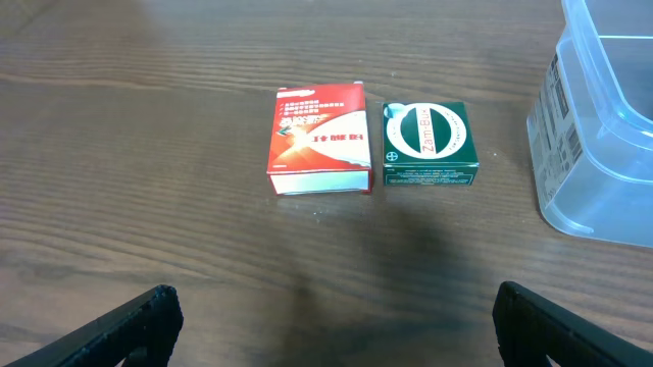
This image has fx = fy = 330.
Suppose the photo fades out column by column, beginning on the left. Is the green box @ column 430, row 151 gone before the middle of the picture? No.
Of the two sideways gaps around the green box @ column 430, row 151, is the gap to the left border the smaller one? No.
